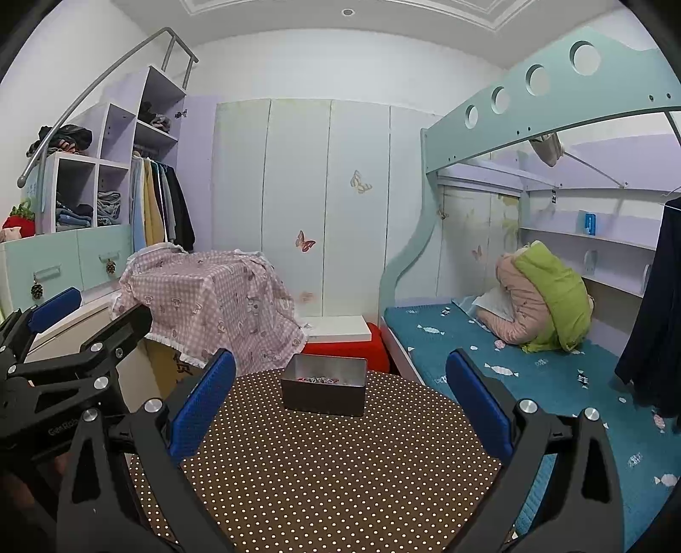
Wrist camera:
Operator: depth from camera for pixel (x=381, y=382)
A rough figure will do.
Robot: approximately 20 in
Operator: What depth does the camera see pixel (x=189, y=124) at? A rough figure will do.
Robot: approximately 51 in
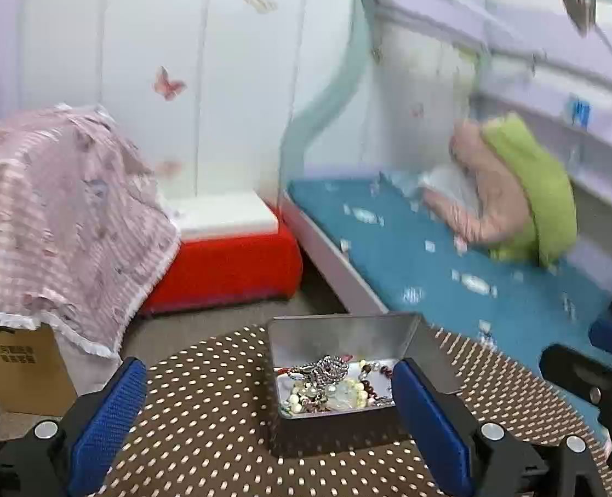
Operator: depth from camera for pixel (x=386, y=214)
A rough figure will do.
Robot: approximately 54 in
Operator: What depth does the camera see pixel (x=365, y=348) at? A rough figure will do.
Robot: approximately 12 in
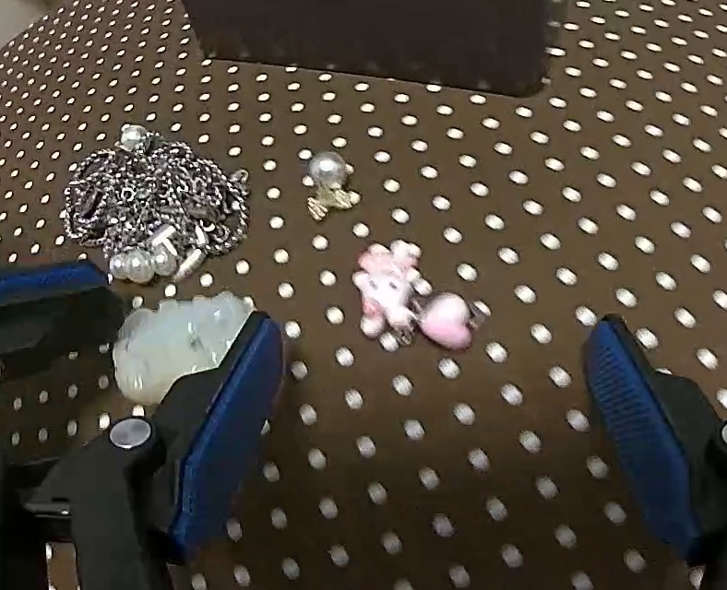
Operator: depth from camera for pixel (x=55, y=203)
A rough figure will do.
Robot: approximately 8 in
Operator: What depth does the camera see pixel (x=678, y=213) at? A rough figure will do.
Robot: approximately 5 in
